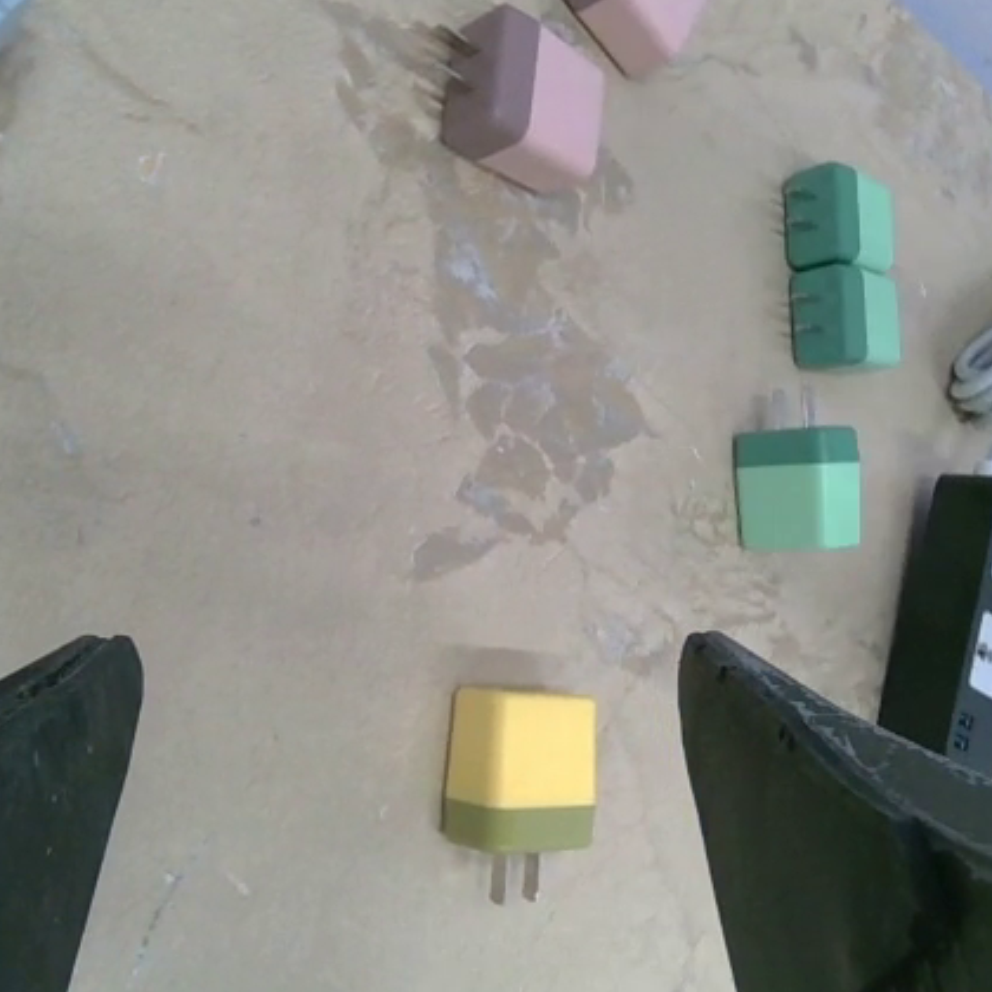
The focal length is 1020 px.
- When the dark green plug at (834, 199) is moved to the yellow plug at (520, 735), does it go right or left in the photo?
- left
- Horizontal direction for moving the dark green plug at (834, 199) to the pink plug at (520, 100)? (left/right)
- left
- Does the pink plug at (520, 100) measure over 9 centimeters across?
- no
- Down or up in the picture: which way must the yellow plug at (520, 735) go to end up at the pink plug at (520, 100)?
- up
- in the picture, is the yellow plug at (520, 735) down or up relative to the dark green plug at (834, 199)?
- down
